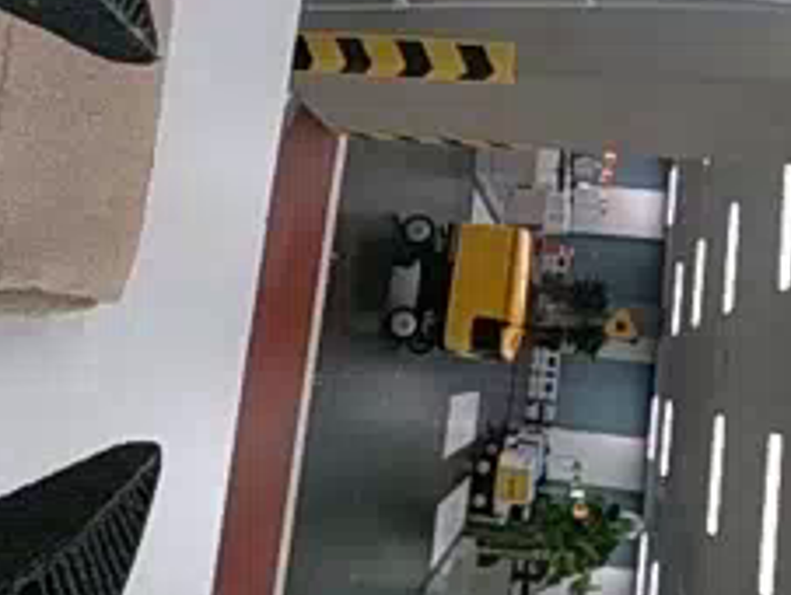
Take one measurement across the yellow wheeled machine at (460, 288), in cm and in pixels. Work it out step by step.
True size ≈ 73.8 cm
Edges: (452, 352), (469, 224)
Size in pixels = √((469 − 452)² + (352 − 224)²) = 129 px
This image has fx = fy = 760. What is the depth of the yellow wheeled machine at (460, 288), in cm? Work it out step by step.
Distance from the camera = focal length × true size / size in pixels = 760 × 73.8 / 129 = 434.8 cm
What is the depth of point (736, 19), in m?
2.184
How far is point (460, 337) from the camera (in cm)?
420.9
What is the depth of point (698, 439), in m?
9.655
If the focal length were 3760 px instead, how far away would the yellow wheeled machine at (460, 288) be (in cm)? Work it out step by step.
Distance from the camera = focal length × true size / size in pixels = 3760 × 73.8 / 129 = 2151.1 cm
